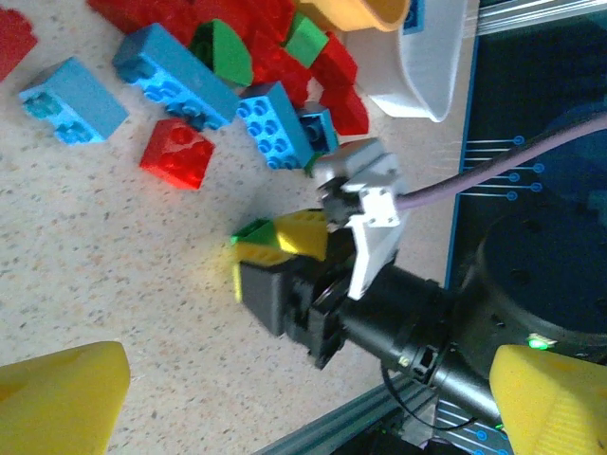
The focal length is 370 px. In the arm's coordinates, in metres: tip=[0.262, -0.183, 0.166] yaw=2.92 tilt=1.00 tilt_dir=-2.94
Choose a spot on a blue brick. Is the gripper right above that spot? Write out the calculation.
Blue brick: at (66, 97)
Where the gripper would land: (59, 273)
Gap right in the picture ≈ -0.004 m
Gap up in the picture ≈ 0.081 m
Picture right, in the arm's axes = (cos(yaw), sin(yaw)) = (cos(2.92), sin(2.92)) = (-0.976, 0.220)
Picture up, in the arm's axes = (-sin(yaw), cos(yaw)) = (-0.220, -0.976)
Move = gap right × picture right + gap up × picture up = -0.004 × (-0.976, 0.220) + 0.081 × (-0.220, -0.976) = (-0.014, -0.080) m
Goal = tip + move = (0.262, -0.183) + (-0.014, -0.080) = (0.248, -0.263) m
Distance to move = √((-0.014)² + (-0.080)²) = 0.081 m
Lined up (within 0.02 m)? 0.081 ≥ 0.02, so no
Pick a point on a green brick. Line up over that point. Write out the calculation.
Green brick: at (215, 45)
Where the gripper would land: (59, 273)
Gap right in the picture ≈ 0.076 m
Gap up in the picture ≈ 0.124 m
Picture right, in the arm's axes = (cos(yaw), sin(yaw)) = (cos(2.92), sin(2.92)) = (-0.976, 0.220)
Picture up, in the arm's axes = (-sin(yaw), cos(yaw)) = (-0.220, -0.976)
Move = gap right × picture right + gap up × picture up = 0.076 × (-0.976, 0.220) + 0.124 × (-0.220, -0.976) = (-0.101, -0.104) m
Goal = tip + move = (0.262, -0.183) + (-0.101, -0.104) = (0.161, -0.287) m
Distance to move = √((-0.101)² + (-0.104)²) = 0.145 m
Lined up before the move (within 0.02 m)? 0.145 ≥ 0.02, so no
